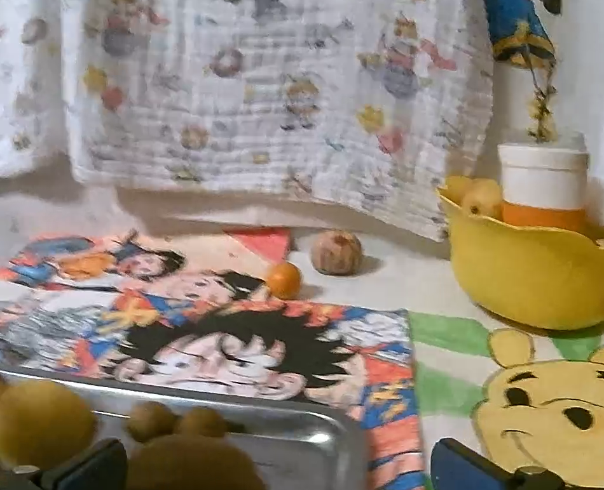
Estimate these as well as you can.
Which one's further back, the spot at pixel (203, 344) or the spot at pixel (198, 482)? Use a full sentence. Given the spot at pixel (203, 344) and the spot at pixel (198, 482), the farther one from the lens is the spot at pixel (203, 344).
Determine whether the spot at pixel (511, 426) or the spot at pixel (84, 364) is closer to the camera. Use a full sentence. Comparing the spot at pixel (511, 426) and the spot at pixel (84, 364), the smaller distance from the camera belongs to the spot at pixel (511, 426).
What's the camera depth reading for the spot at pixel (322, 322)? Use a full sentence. Measured from the camera, the spot at pixel (322, 322) is 38.4 cm away.
